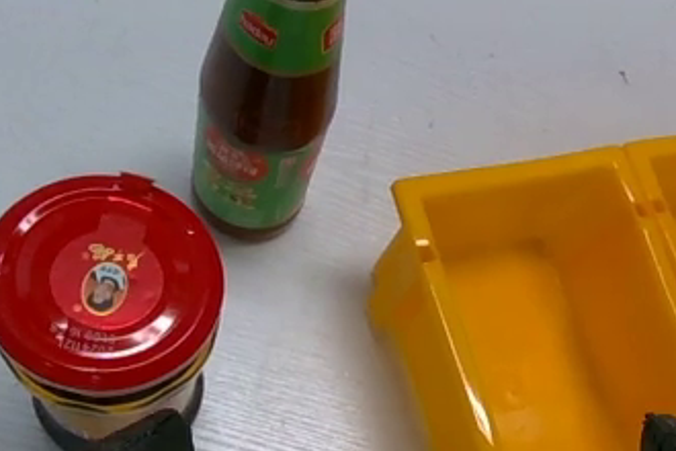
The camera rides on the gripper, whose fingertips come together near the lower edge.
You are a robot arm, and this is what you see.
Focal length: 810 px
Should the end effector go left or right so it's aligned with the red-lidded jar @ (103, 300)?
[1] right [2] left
2
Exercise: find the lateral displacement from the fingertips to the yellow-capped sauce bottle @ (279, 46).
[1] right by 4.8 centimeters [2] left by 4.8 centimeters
2
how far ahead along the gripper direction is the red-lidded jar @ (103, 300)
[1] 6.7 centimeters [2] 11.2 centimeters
1
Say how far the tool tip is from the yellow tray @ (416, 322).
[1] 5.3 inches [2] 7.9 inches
2
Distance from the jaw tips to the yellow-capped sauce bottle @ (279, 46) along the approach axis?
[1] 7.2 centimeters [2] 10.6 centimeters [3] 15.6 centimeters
3
